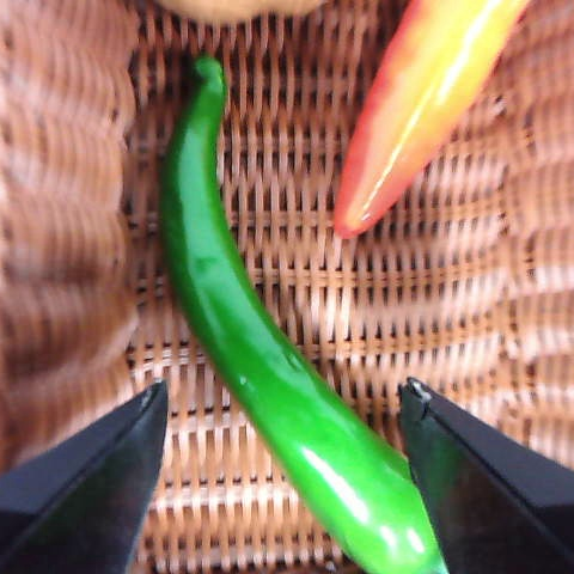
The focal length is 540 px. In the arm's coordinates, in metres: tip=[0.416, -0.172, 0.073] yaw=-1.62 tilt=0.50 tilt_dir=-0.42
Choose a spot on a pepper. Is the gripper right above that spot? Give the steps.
Pepper: pixel (255, 347)
Spot straight below the gripper: (271, 390)
Offset right in the image ≈ -0.004 m
Offset up in the image ≈ 0.012 m
Image right, in the arm's axes = (cos(yaw), sin(yaw)) = (cos(-1.62), sin(-1.62)) = (-0.049, -0.999)
Image up, in the arm's axes = (-sin(yaw), cos(yaw)) = (0.999, -0.049)
Move = offset right × image right + offset up × image up = -0.004 × (-0.049, -0.999) + 0.012 × (0.999, -0.049) = (0.012, 0.003) m
New position = tip + move = (0.416, -0.172) + (0.012, 0.003) = (0.428, -0.169) m
Length of the move = √(0.012² + 0.003²) = 0.012 m
Lined up (within 0.02 m)? 0.012 < 0.02, so yes
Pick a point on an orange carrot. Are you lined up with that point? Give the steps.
Orange carrot: pixel (421, 102)
Spot straight below the gripper: (271, 390)
Offset right in the image ≈ 0.046 m
Offset up in the image ≈ 0.086 m
Image right, in the arm's axes = (cos(yaw), sin(yaw)) = (cos(-1.62), sin(-1.62)) = (-0.049, -0.999)
Image up, in the arm's axes = (-sin(yaw), cos(yaw)) = (0.999, -0.049)
Move = offset right × image right + offset up × image up = 0.046 × (-0.049, -0.999) + 0.086 × (0.999, -0.049) = (0.084, -0.050) m
New position = tip + move = (0.416, -0.172) + (0.084, -0.050) = (0.500, -0.222) m
Length of the move = √(0.084² + (-0.050)²) = 0.098 m
Lined up (within 0.02 m)? 0.098 ≥ 0.02, so no
